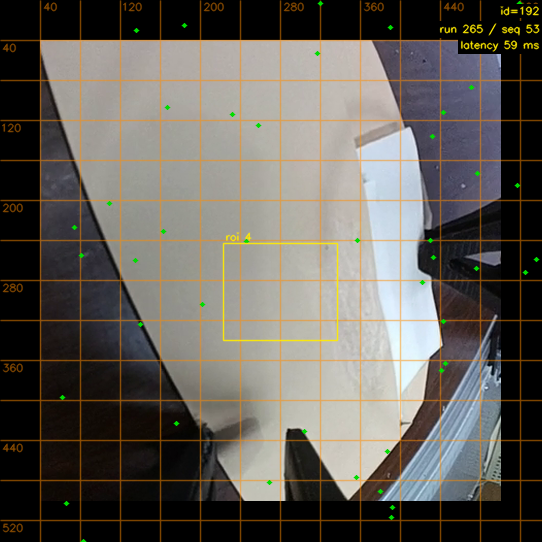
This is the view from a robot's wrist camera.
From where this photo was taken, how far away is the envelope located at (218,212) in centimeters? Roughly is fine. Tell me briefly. Roughly 9 cm.
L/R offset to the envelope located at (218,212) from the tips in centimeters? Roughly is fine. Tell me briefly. 1 cm to the left, approximately.
